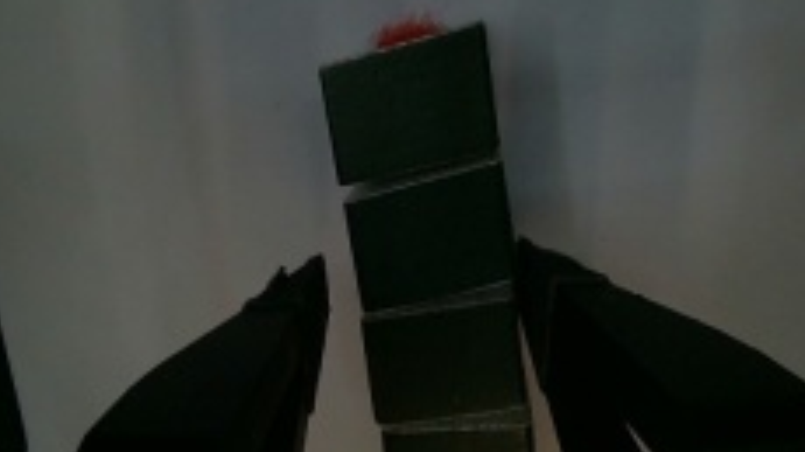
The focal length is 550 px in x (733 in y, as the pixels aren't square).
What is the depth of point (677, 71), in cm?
13.2
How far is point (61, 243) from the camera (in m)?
0.167
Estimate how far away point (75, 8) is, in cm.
15.4
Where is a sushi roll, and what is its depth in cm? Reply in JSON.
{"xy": [421, 152], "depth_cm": 11.9}
